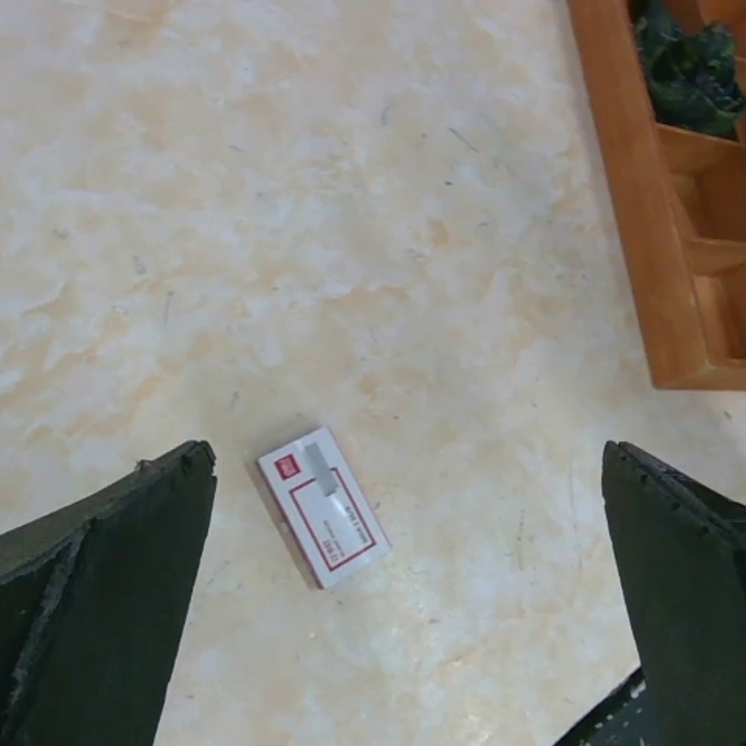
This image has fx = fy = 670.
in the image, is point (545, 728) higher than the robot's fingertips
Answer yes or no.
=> no
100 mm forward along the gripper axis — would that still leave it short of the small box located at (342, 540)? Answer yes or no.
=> no
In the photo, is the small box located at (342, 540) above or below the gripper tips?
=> below
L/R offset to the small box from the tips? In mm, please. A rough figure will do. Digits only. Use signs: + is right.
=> -30
